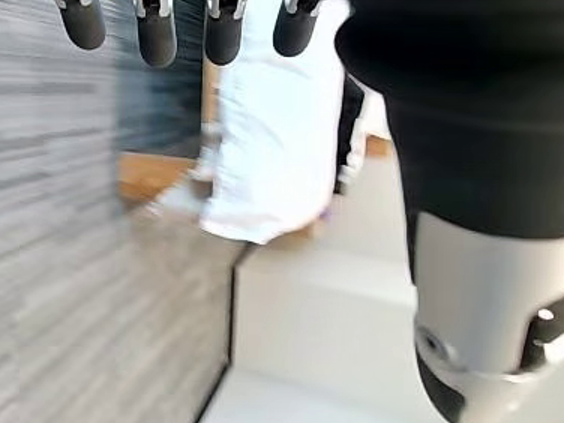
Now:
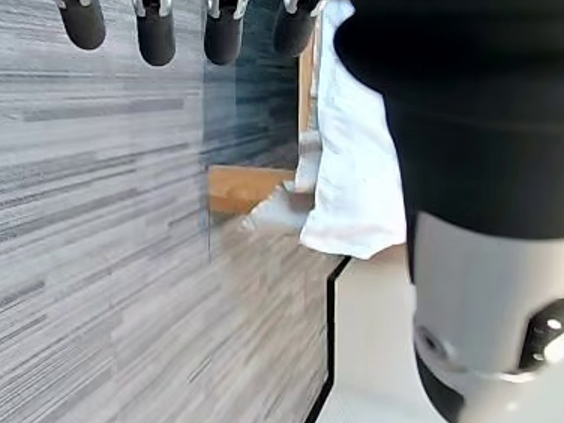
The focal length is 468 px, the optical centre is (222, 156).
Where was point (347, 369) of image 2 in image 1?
[244, 352]
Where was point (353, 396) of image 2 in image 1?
[249, 378]
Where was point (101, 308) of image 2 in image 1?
[2, 289]
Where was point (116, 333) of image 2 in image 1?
[17, 315]
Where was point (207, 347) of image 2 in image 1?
[112, 329]
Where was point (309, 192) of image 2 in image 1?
[208, 180]
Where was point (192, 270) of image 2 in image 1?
[99, 254]
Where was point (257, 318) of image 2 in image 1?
[163, 302]
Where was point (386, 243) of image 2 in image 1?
[276, 231]
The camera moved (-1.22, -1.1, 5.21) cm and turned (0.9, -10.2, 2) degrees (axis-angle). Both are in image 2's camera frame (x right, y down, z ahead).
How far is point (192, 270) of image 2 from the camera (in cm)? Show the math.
In image 1: (99, 254)
Lens distortion: small
Without the rotation = (99, 254) rotated by (-0.9, 10.2, -2) degrees = (188, 261)
Disparity in y = 261 − 270 = -9 px, too small to triangulate
Depth by eye ≈ 117.0 cm
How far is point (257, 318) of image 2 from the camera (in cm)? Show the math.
In image 1: (163, 302)
Lens distortion: small
Without the rotation = (163, 302) rotated by (-0.9, 10.2, -2) degrees = (252, 310)
Disparity in y = 310 − 318 = -8 px, too small to triangulate
Depth by eye ≈ 150.4 cm
